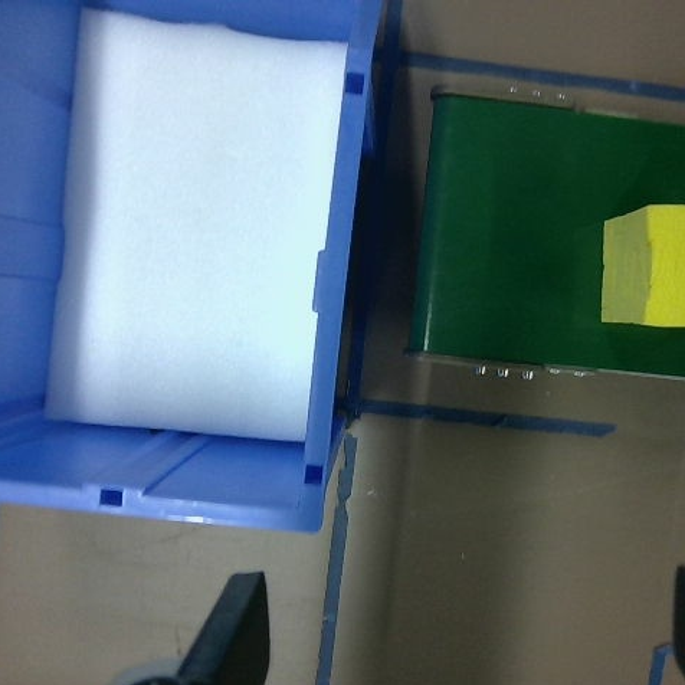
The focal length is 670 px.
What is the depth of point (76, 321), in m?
0.417
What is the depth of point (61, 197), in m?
0.408
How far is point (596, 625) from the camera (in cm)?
47.8
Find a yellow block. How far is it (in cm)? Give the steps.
Pixel: (682, 269)
Edges: (680, 329), (684, 205)
Span in pixels = √((684 − 680)² + (329 − 205)²) = 124 px
Real span ≈ 6.0 cm
Distance = focal length × real span ÷ span in pixels = 670 × 6.0 ÷ 124 = 32.4 cm
